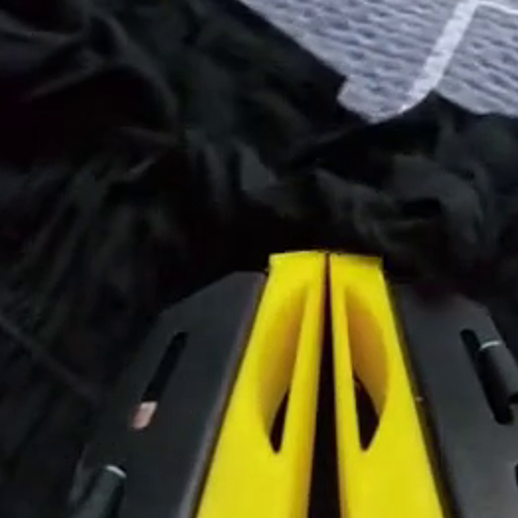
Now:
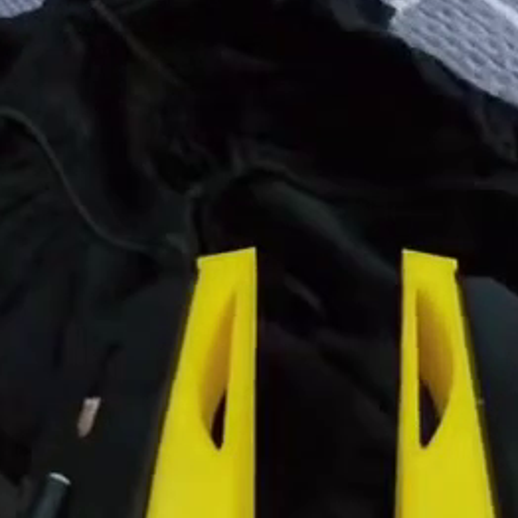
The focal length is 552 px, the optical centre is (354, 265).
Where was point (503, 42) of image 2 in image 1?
out of view
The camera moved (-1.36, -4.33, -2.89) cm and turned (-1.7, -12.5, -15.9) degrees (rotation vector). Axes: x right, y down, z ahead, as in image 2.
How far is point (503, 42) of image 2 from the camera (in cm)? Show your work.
Match in image 1: out of view, so can't triangulate
Estimated depth ≈ 27.8 cm
